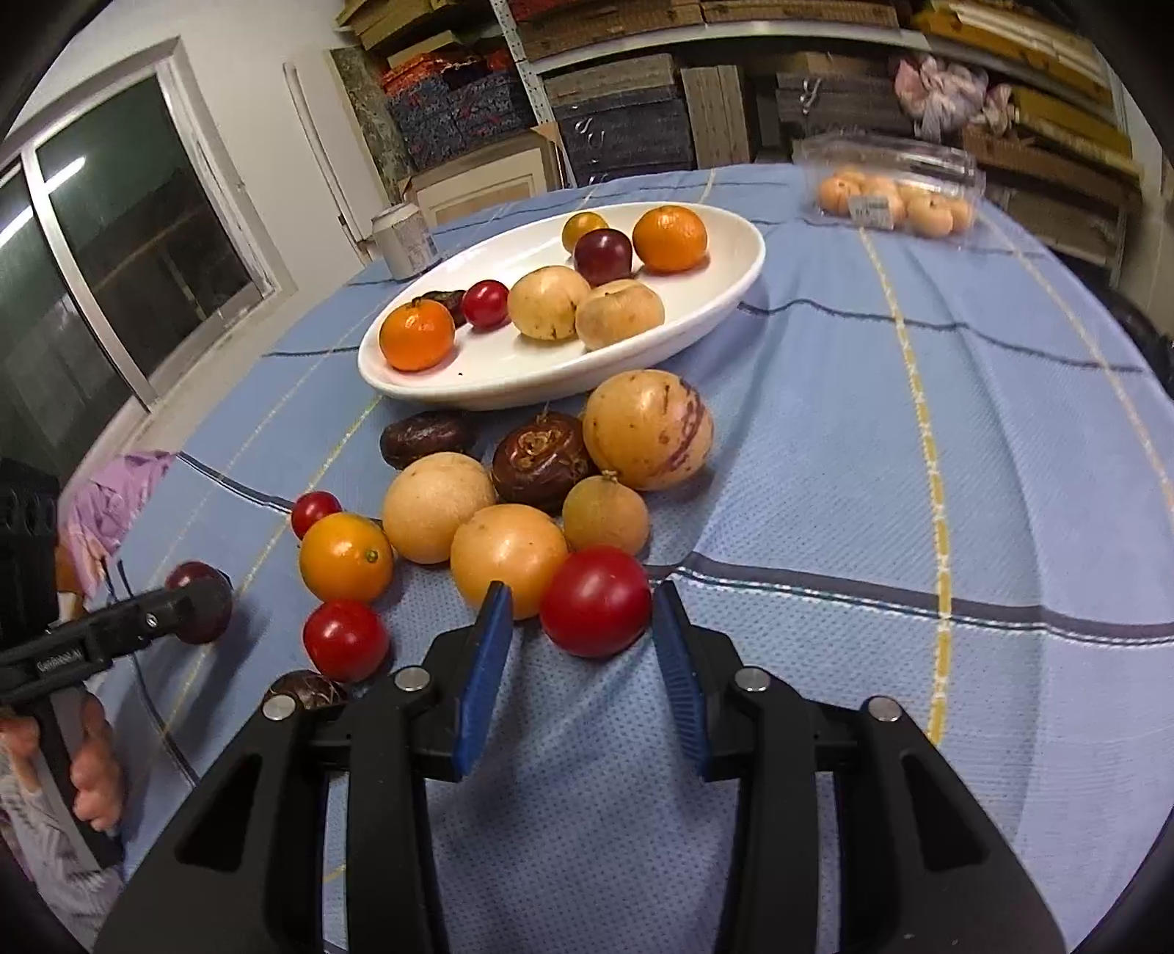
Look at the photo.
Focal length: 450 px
**Question:** How far is the pale round fruit at (446,488) from where the picture was taken, in millimetres?
**Answer:** 159 mm

**Question:** I'm curious how wide the red tomato at (596,604) is. I need it in millimetres.
**Answer:** 29 mm

**Question:** How far away from the viewer does the orange at (344,561) sit, in millimetres?
**Answer:** 146 mm

